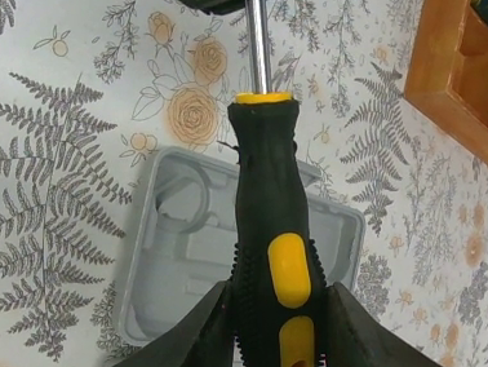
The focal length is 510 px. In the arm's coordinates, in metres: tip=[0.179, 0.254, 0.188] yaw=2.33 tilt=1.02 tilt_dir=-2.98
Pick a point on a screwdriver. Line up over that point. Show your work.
Screwdriver: at (279, 282)
Going straight down, the gripper lands at: (67, 241)
Gap right in the picture ≈ -0.016 m (measured parallel to the ground, though from here the point appears right of the landing spot)
Gap up in the picture ≈ 0.008 m (measured parallel to the ground, though from here the point appears below the landing spot)
Picture right, in the arm's axes = (cos(yaw), sin(yaw)) = (cos(2.33), sin(2.33)) = (-0.688, 0.725)
Picture up, in the arm's axes = (-sin(yaw), cos(yaw)) = (-0.725, -0.688)
Move = gap right × picture right + gap up × picture up = -0.016 × (-0.688, 0.725) + 0.008 × (-0.725, -0.688) = (0.005, -0.017) m
Goal = tip + move = (0.179, 0.254) + (0.005, -0.017) = (0.184, 0.237) m
Distance to move = √(0.005² + (-0.017)²) = 0.018 m
Lined up before the move (within 0.02 m)? 0.018 < 0.02, so yes
